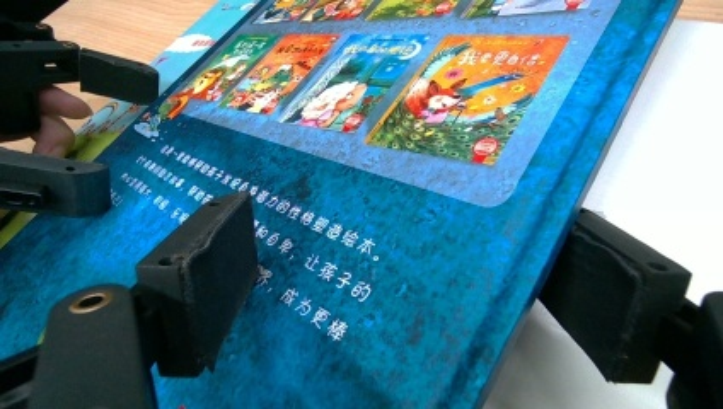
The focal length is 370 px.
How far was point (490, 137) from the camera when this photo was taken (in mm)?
95

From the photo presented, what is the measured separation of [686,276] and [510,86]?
64 millimetres

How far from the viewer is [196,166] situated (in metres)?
0.158

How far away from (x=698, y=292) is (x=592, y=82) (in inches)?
2.56

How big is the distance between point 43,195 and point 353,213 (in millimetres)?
126

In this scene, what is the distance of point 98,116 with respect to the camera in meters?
0.255

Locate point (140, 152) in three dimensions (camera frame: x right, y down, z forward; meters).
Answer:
(-0.109, -0.025, 0.182)

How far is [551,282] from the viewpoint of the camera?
86 millimetres

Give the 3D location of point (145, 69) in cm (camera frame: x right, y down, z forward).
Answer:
(-12.6, -7.9, 21.5)

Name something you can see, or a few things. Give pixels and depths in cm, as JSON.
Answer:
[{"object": "white book", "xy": [665, 128], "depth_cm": 12.7}]

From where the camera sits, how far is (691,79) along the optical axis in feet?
0.440

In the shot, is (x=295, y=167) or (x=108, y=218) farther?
(x=108, y=218)

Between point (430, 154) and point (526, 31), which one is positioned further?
point (526, 31)

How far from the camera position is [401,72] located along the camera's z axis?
0.461ft

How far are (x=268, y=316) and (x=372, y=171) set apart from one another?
47mm

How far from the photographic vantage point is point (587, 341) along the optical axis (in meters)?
0.075

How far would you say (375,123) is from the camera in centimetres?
12.3

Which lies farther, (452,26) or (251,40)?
(251,40)
